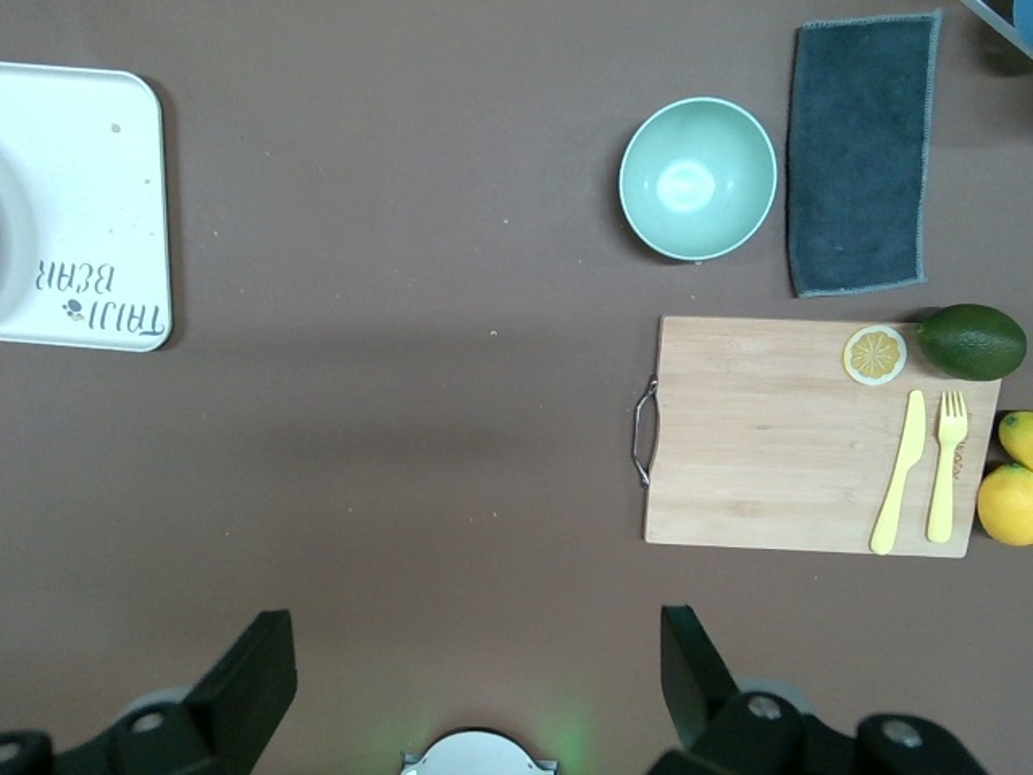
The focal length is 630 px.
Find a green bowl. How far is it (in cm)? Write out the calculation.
Pixel: (698, 178)
Opposite edges: (644, 123), (752, 232)
Size in the image = √((752 − 644)² + (232 − 123)²) = 153 px
True size ≈ 13.4 cm
Distance from the camera = focal length × true size / size in the image = 630 × 13.4 / 153 = 55.2 cm
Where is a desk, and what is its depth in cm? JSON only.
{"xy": [404, 404], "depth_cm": 64.3}
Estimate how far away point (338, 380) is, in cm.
64.1
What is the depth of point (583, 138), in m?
0.579
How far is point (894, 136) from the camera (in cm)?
56.2
